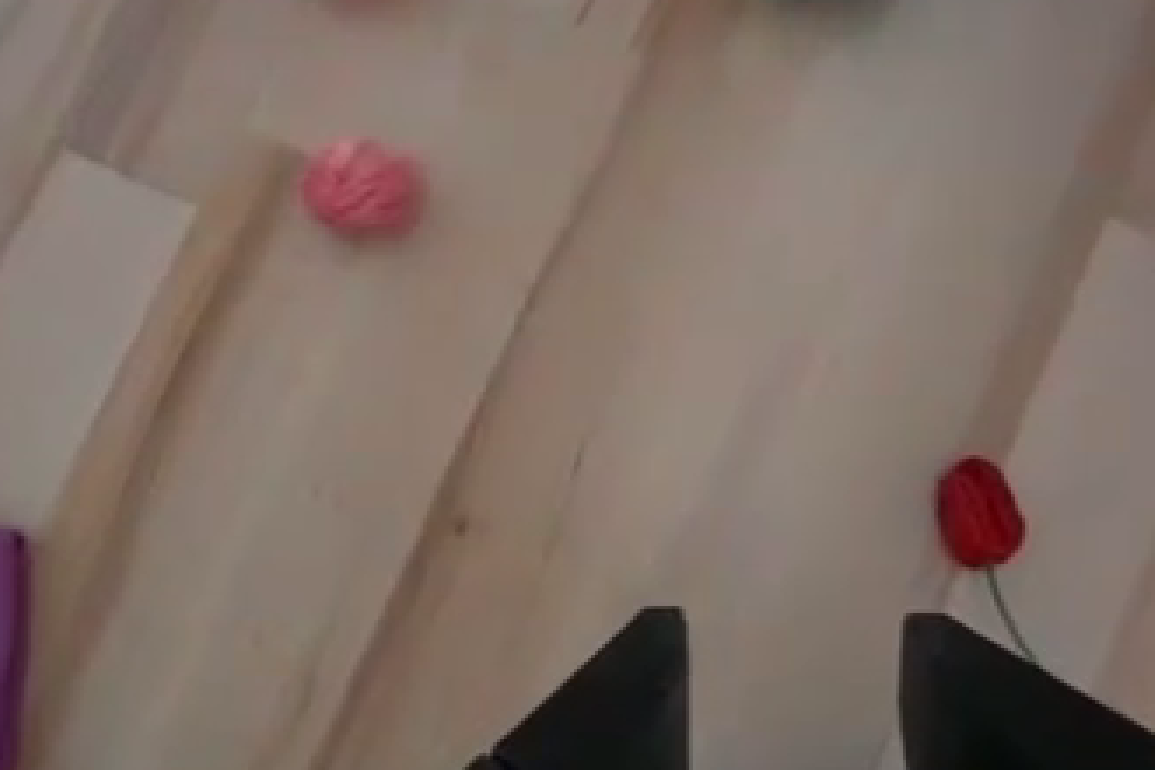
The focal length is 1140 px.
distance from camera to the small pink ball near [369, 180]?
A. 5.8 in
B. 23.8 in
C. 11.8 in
C

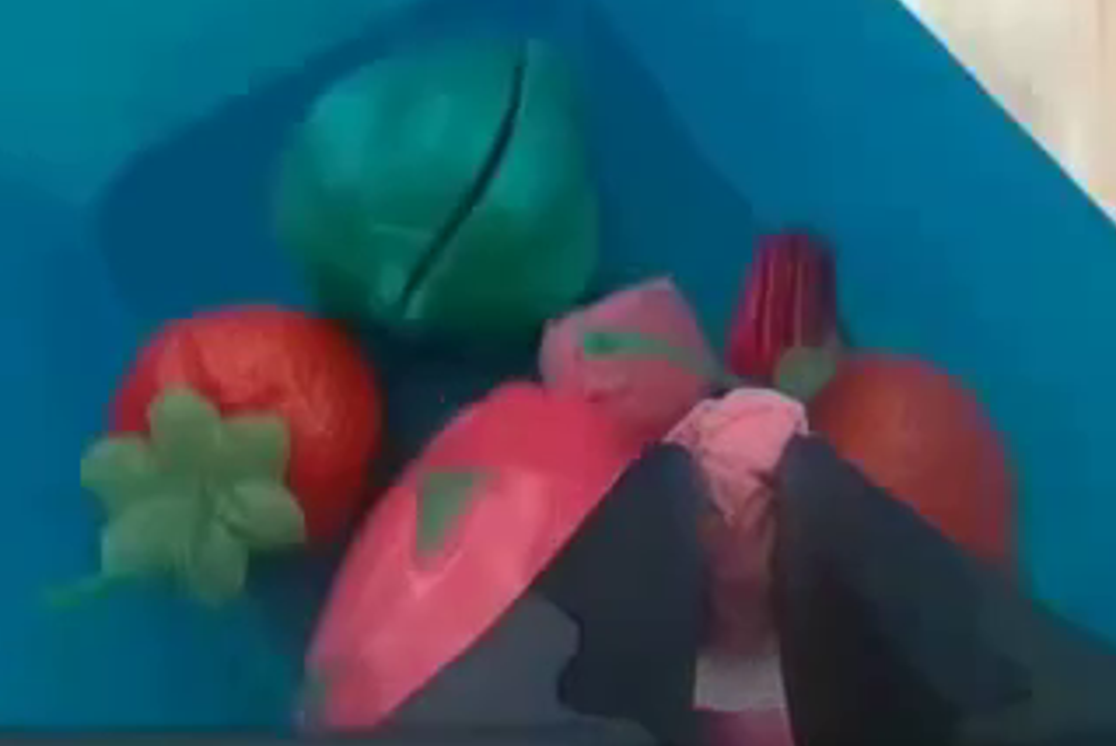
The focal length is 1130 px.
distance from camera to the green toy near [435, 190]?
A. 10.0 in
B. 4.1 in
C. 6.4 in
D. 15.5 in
C

